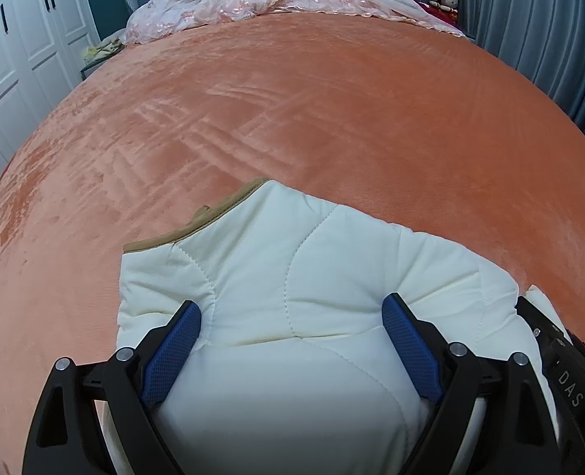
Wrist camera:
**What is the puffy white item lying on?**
It is lying on an orange-brown cover.

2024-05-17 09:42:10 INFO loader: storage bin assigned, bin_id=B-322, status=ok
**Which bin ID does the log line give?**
The log line gives the bin ID B-322.

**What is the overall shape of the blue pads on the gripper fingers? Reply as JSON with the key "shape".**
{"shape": "curved"}

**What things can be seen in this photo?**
There is a puffy white garment, an orange-brown cover, two black gripper fingers with blue pads, white panelled doors, a grey-blue curtain and some clear plastic wrapping.

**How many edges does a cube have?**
A cube has 12 edges.

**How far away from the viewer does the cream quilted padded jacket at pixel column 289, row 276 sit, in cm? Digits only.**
12.9

